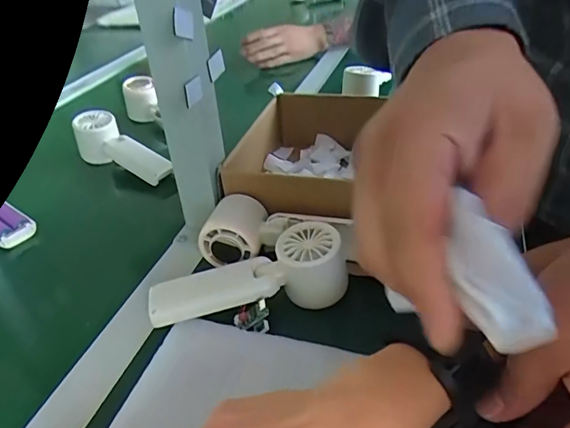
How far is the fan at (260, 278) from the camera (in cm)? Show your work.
Opposite edges: (148, 290), (347, 268)
Real span ≈ 16.6 cm
Span in the image = √((347 - 148)² + (290 - 268)²) = 200 px
Focal length ≈ 460 px
Distance = focal length · real span / span in the image = 460 · 16.6 / 200 = 38.2 cm
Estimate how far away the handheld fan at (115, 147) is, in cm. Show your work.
Opposite edges: (74, 117), (157, 185)
Real span ≈ 13.9 cm
Span in the image = √((157 - 74)² + (185 - 117)²) = 107 px
Distance = focal length · real span / span in the image = 460 · 13.9 / 107 = 59.8 cm
